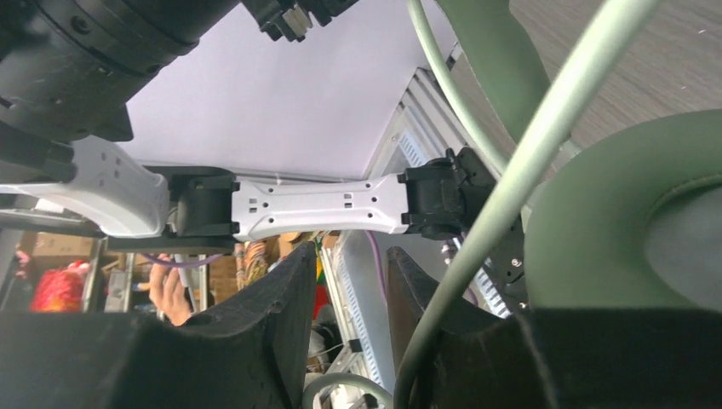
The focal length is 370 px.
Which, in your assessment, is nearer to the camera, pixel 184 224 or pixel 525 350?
pixel 525 350

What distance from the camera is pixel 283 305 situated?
84 millimetres

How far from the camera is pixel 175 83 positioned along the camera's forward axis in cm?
57.4

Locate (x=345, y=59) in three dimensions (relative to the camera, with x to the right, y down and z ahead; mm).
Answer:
(-19, -255, 625)

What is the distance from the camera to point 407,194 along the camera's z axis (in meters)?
0.415

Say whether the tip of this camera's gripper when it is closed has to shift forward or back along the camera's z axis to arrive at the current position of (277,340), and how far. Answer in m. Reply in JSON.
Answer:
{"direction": "back", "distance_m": 0.074}

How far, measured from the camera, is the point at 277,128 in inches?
27.25

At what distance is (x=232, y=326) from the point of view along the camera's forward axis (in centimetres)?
6.8

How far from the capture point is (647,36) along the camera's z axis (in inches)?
13.50

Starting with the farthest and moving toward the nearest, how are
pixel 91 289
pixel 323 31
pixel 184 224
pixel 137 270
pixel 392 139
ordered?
pixel 137 270 > pixel 91 289 > pixel 392 139 > pixel 323 31 > pixel 184 224

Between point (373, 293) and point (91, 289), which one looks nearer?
point (373, 293)

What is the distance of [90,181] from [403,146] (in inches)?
20.98

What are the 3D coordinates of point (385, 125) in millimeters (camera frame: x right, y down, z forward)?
(59, -172, 761)

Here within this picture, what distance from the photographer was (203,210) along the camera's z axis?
0.379 metres

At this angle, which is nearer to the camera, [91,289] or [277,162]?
[277,162]

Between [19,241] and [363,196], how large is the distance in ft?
14.199

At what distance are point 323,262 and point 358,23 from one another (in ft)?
2.084

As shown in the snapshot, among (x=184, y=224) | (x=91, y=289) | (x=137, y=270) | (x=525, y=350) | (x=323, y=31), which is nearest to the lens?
(x=525, y=350)

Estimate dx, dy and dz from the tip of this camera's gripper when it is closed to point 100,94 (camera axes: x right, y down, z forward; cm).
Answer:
(-10.5, -6.7, 0.5)

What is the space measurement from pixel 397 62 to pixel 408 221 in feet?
1.230

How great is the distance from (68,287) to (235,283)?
4.711 feet

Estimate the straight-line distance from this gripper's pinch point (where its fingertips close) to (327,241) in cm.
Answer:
83.1

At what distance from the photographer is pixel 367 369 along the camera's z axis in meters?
0.783

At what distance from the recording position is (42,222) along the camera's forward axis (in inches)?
21.27

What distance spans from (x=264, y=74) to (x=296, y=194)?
29.9 centimetres

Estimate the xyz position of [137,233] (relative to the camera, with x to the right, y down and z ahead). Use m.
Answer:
(-0.205, 0.023, 0.342)

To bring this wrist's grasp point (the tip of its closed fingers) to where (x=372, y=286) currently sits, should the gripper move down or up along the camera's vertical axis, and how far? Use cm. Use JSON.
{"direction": "down", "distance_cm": 14.7}
